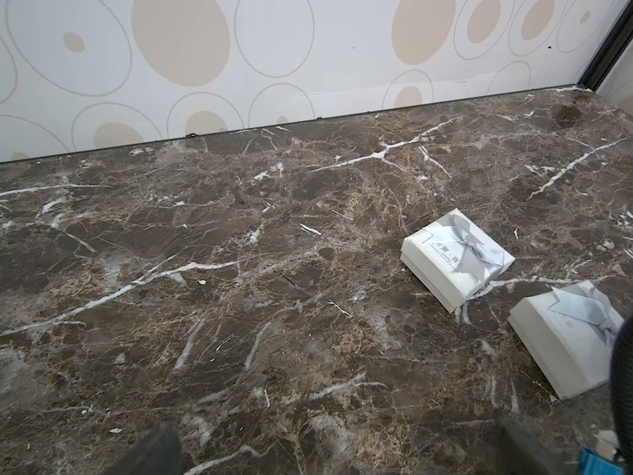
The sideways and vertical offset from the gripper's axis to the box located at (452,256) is 10.5 centimeters right and 3.6 centimeters down.
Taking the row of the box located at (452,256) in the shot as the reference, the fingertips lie below it.
